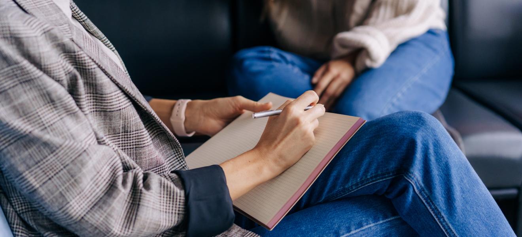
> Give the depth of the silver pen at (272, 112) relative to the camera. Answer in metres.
The silver pen at (272, 112) sits about 0.724m away.
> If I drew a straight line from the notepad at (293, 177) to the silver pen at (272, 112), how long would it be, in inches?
Close to 4.3in.
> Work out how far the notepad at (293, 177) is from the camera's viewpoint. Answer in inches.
Approximately 25.9in.
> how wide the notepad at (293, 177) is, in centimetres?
Around 14.9cm, I'd say.
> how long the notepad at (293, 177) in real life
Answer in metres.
Probably 0.236m.
